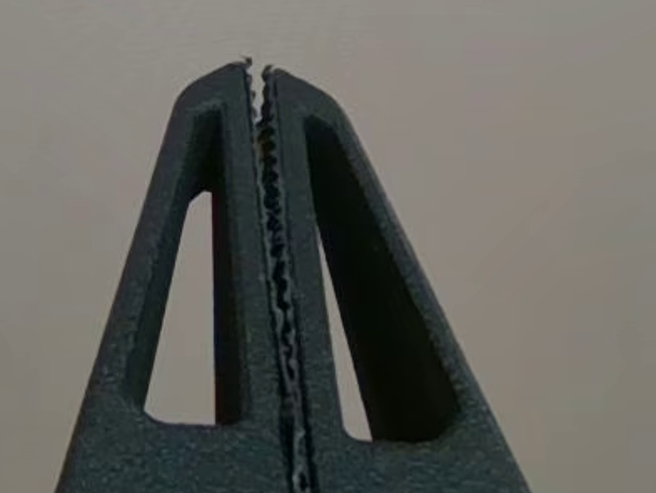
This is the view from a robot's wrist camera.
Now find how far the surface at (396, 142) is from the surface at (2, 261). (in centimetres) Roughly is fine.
24 centimetres
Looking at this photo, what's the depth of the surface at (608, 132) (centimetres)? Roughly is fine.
57 centimetres
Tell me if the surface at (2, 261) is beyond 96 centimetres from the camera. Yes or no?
no
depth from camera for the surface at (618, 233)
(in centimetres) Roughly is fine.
62 centimetres
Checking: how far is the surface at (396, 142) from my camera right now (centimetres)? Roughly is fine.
57 centimetres
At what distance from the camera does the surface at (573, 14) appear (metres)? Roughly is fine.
0.53 metres
